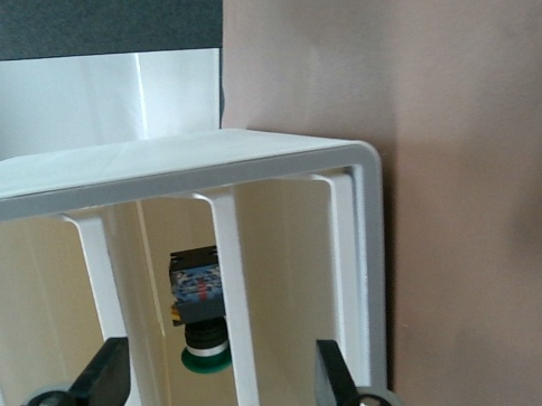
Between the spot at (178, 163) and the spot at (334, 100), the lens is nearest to the spot at (178, 163).
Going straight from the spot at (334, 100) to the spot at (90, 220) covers 181mm.
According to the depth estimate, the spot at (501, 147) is 169mm from the camera.
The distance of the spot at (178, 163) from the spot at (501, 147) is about 148mm.
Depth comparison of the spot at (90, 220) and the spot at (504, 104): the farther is the spot at (90, 220).
